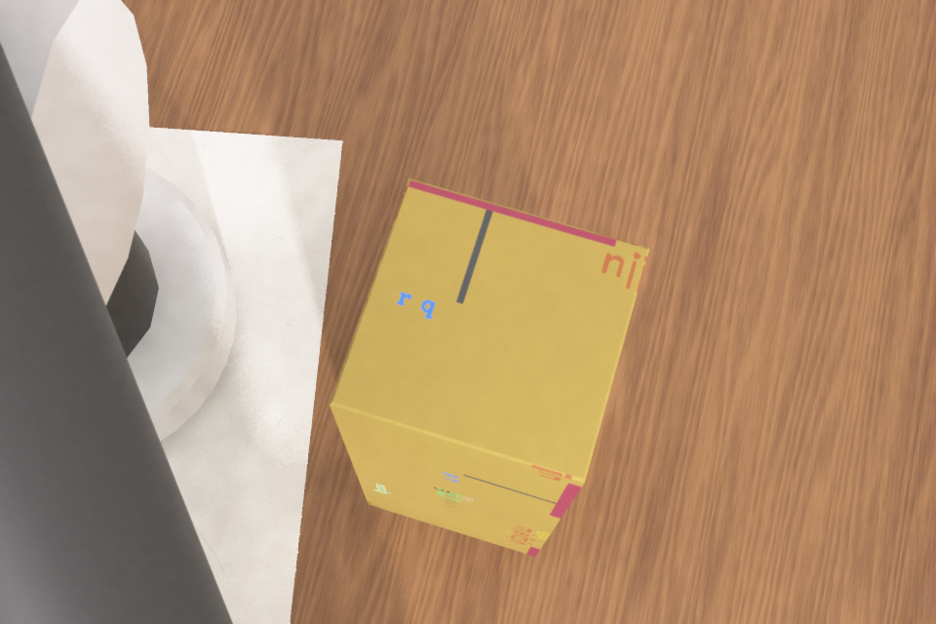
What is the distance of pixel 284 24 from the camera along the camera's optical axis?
0.590m

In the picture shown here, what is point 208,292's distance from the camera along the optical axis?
1.672ft

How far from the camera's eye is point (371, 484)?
1.505 feet

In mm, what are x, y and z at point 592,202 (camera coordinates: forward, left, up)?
(564, -59, 52)

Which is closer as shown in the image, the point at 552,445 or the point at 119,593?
the point at 119,593

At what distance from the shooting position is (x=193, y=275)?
0.512 metres

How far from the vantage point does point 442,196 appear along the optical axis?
359 millimetres

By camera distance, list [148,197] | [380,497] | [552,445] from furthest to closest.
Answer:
[148,197] > [380,497] > [552,445]

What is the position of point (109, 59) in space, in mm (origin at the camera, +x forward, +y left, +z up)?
(363, 109, 76)

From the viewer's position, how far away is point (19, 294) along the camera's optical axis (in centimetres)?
23.7

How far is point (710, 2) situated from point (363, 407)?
1.151 feet

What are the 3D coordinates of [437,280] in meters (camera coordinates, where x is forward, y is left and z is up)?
(0.351, 0.009, 0.009)

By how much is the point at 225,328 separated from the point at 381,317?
18.7cm

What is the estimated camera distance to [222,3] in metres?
0.593

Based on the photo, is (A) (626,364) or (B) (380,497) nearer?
(B) (380,497)

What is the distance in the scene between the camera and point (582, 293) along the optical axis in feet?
1.151

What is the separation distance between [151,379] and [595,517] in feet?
0.647

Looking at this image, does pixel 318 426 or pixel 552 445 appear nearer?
pixel 552 445

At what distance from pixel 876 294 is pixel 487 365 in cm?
27.9

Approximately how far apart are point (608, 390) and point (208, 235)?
24.0 cm

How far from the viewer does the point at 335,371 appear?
53.7 centimetres

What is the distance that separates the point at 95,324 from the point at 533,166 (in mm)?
338

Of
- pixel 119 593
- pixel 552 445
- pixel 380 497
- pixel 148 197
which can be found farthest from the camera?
pixel 148 197
